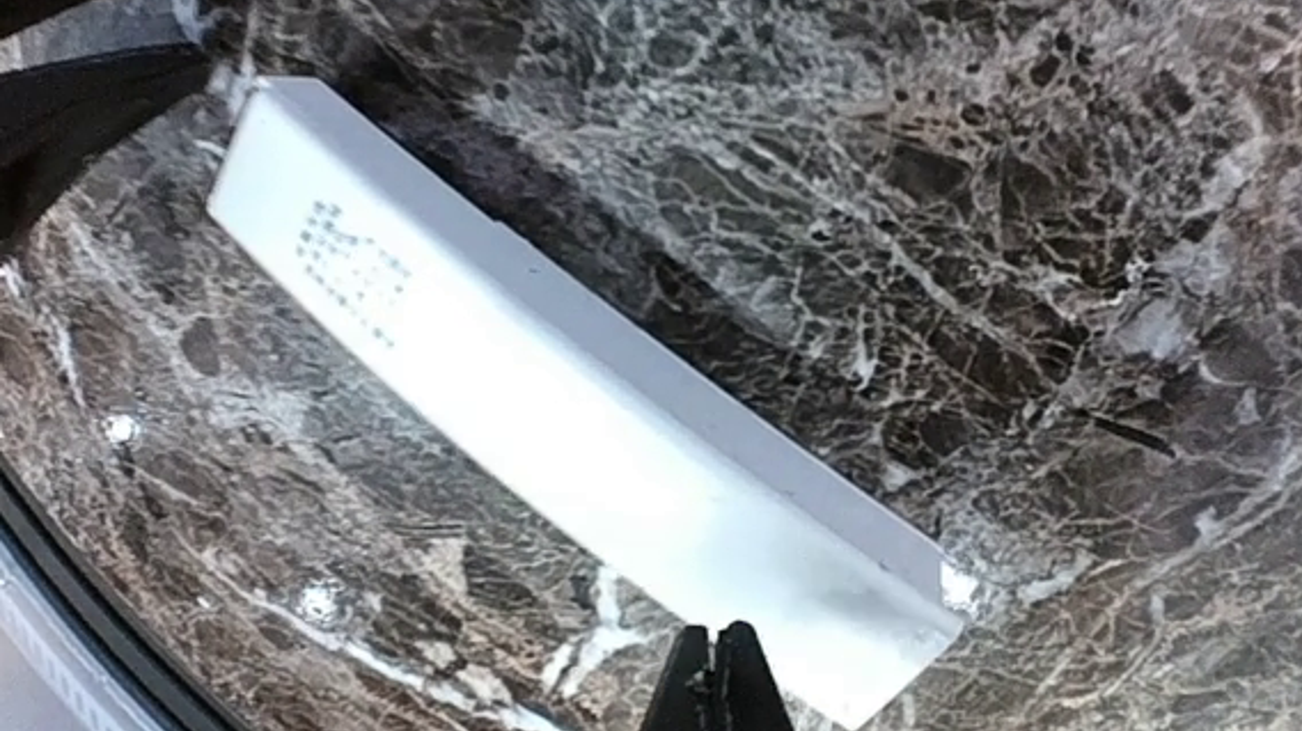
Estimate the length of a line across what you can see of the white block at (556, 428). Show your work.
True size ≈ 3.4 cm
Opposite edges: (511, 490), (634, 326)
Apparent size = √((634 − 511)² + (490 − 326)²) = 205 px
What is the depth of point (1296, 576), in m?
0.12
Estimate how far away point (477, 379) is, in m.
0.12
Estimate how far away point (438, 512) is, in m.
0.16
